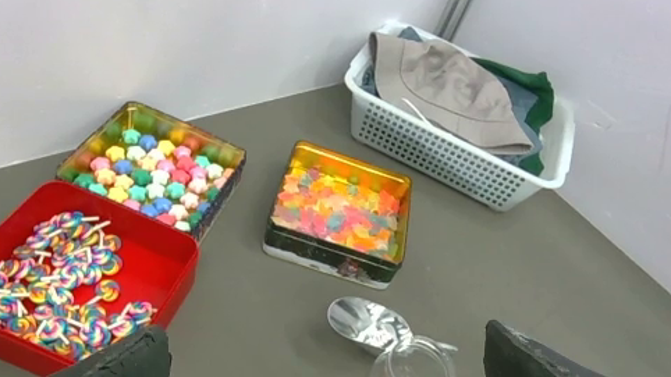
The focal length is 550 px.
required lateral move for the scoop: Right
depth to the scoop: 0.584 m
